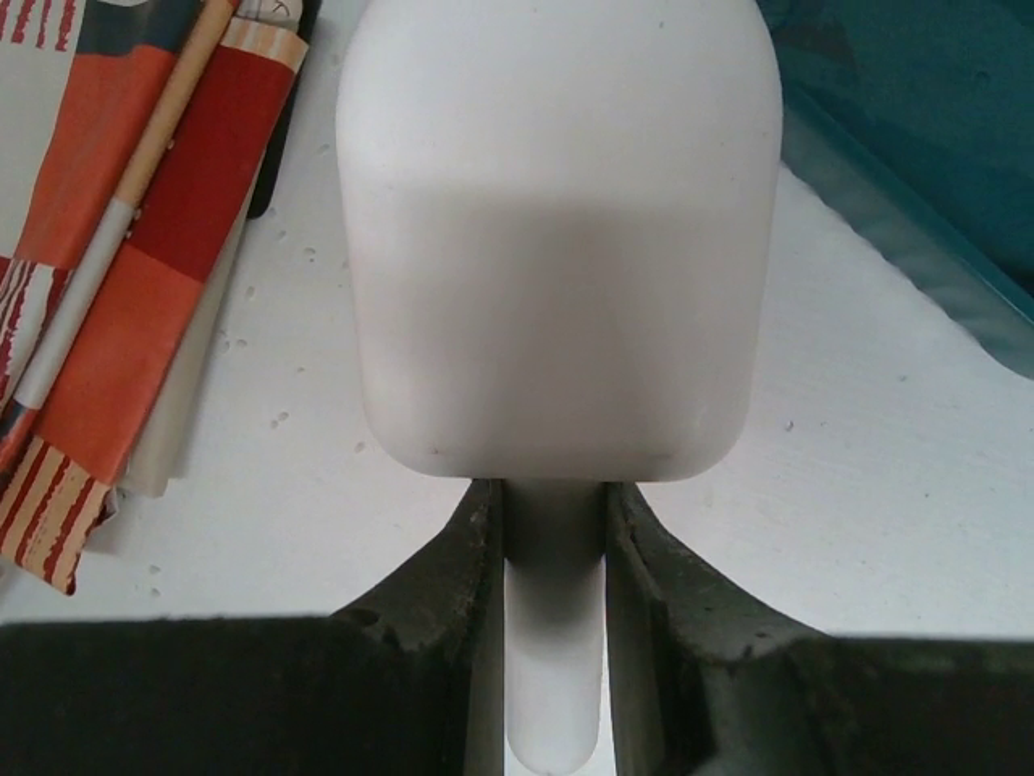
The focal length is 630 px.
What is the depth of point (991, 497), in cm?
23.4
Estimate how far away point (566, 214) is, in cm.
9.8
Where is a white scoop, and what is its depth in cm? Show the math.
Location: (561, 162)
Opposite edges: (351, 257), (764, 257)
Size in the image = 764 - 351 = 413 px
True size ≈ 6.9 cm
Depth = focal length × true size / size in the image = 630 × 6.9 / 413 = 10.5 cm
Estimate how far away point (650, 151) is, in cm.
9.5
